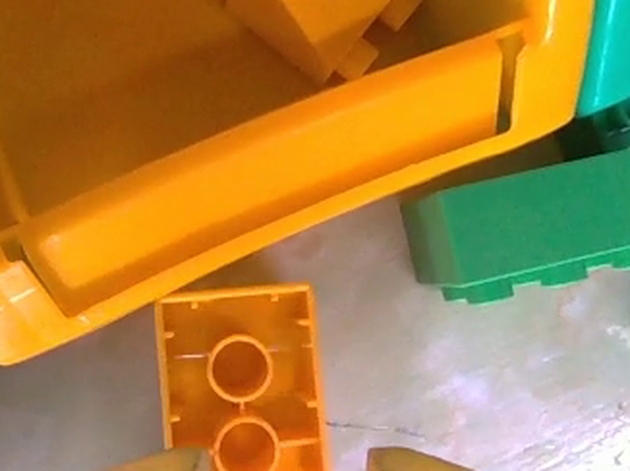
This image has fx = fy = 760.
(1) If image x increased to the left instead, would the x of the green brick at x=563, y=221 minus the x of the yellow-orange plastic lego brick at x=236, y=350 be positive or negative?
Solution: negative
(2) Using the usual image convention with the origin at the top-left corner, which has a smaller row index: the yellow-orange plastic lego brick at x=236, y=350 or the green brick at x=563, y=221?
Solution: the green brick
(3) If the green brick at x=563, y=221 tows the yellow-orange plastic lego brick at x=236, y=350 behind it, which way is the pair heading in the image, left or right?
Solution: right
